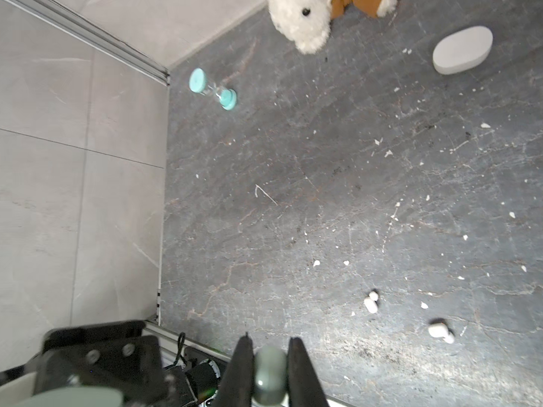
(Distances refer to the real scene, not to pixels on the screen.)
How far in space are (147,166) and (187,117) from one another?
0.210 metres

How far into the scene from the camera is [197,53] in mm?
692

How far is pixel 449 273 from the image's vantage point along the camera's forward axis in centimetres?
31.8

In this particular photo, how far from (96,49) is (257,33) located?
18.46 inches

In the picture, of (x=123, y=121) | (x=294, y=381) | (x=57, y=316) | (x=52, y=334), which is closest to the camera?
(x=294, y=381)

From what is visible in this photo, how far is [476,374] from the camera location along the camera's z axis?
0.962ft

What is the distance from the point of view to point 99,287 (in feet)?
2.144

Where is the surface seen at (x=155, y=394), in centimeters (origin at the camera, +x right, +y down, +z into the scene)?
(-5.9, 9.2, 12.6)

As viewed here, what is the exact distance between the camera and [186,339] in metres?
0.613

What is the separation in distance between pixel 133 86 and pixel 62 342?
78.6cm

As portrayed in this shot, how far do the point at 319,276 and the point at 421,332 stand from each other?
156 millimetres

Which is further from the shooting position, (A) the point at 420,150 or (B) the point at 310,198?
(B) the point at 310,198

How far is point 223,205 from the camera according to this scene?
0.576 m

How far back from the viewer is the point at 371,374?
359mm

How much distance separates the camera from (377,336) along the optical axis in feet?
1.179

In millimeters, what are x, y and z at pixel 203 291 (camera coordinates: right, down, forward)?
(-162, 195, 590)

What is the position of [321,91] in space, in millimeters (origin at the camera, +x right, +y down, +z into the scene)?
(90, -188, 452)

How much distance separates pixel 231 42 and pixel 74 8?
397 mm

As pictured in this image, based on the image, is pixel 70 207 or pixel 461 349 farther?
pixel 70 207

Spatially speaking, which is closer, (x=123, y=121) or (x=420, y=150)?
(x=420, y=150)

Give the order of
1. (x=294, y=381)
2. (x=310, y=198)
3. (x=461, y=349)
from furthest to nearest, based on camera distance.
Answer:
(x=310, y=198) > (x=461, y=349) > (x=294, y=381)

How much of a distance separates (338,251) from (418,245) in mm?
115

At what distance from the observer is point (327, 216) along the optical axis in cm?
42.2
